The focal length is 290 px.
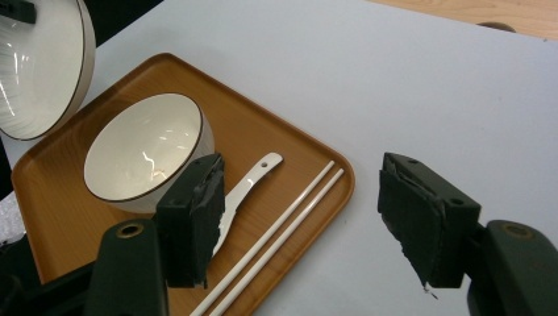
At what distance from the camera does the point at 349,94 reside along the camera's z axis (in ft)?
1.005

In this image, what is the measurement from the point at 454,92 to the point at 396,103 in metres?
0.053

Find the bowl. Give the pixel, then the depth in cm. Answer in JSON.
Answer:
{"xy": [144, 152], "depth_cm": 28.3}

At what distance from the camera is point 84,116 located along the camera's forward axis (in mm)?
410

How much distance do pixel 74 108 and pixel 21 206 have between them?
0.137 meters

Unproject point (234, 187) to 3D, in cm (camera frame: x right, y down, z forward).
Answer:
(-4.2, 2.9, 27.4)

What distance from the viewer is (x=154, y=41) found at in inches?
19.06

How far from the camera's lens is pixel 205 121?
24.4cm

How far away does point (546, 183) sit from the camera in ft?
0.684

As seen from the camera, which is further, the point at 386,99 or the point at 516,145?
the point at 386,99

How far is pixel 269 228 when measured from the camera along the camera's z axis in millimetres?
242

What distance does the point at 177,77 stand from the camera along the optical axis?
40.3cm

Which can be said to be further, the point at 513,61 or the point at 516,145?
the point at 513,61

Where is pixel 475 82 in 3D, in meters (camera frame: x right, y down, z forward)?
(0.189, -0.072, 0.272)

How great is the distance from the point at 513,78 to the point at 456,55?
57mm

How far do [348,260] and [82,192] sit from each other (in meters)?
0.301

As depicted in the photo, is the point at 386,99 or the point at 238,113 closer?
the point at 386,99

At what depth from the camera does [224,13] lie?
47.3cm
